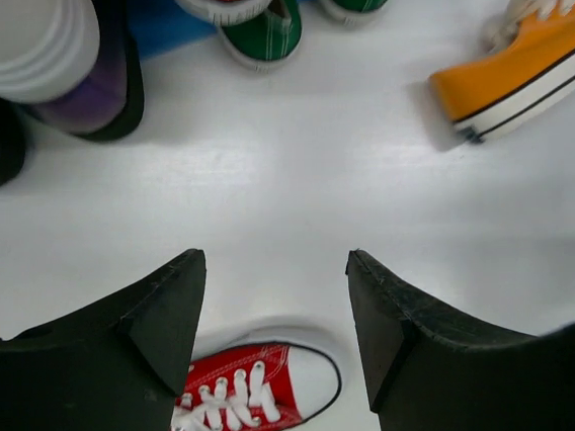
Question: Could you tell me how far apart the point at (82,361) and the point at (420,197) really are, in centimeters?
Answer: 34.5 cm

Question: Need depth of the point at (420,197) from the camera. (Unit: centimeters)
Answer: 36.8 cm

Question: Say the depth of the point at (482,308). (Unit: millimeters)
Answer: 377 mm

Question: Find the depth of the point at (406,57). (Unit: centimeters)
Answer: 36.0 cm

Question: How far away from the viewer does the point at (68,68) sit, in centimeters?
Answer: 19.1 cm

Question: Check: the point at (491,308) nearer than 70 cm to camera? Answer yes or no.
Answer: yes

